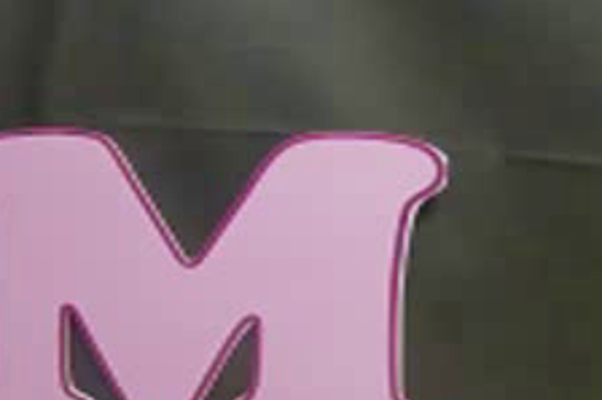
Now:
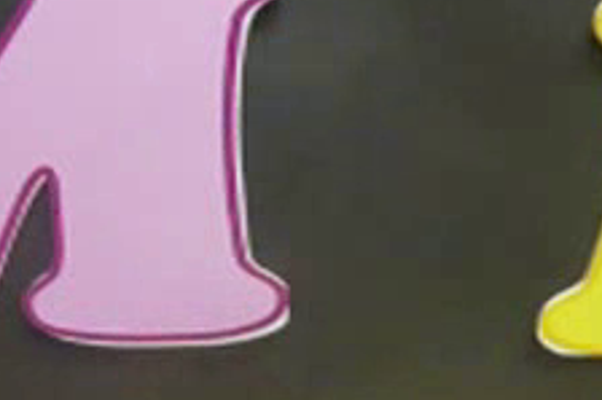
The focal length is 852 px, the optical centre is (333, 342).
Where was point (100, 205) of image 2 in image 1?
[291, 347]
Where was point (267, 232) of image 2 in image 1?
[415, 375]
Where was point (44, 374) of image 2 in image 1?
out of view
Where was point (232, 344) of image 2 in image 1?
out of view
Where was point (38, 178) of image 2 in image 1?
[247, 323]
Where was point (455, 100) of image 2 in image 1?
[561, 276]
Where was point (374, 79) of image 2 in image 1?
[503, 258]
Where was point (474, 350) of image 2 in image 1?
out of view
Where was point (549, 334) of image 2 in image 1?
out of view
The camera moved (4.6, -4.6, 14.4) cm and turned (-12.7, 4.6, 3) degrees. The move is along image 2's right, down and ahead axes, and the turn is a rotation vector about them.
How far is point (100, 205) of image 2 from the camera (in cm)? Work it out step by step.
In image 1: (291, 347)
Lens distortion: too large to triangulate
Depth by eye ≈ 45.6 cm
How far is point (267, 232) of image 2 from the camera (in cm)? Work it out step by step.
In image 1: (415, 375)
Lens distortion: too large to triangulate
Depth by eye ≈ 47.8 cm
